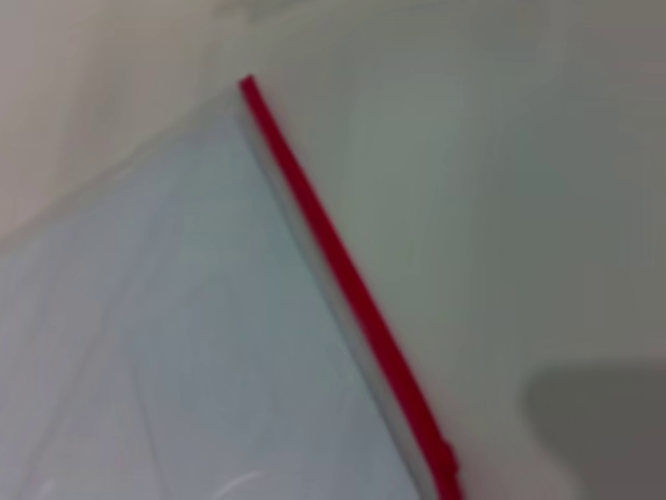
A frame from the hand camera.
Let me know whether the spot at 270,179 is farther from the camera than 18 cm.
1. Yes
2. No
Answer: 1
What depth would a depth sensor at the camera report for the spot at 236,314?
1. 4.5 cm
2. 32.0 cm
3. 8.7 cm
4. 16.7 cm
Answer: 2
Which one's nearer, the spot at 582,427 or the spot at 402,225?
1. the spot at 582,427
2. the spot at 402,225
Answer: 1
How far apart are the spot at 607,270 and the spot at 270,179 in real space, point to point?
1. 17.5 cm
2. 27.0 cm
Answer: 1
How far away does the spot at 465,321 sit from the point where this was shot?
1. 38.2 cm
2. 19.1 cm
3. 27.0 cm
4. 13.5 cm
Answer: 3
Estimate the distance from the camera to the spot at 577,260.
1. 26.1 cm
2. 127.4 cm
3. 44.3 cm
4. 75.1 cm
Answer: 1
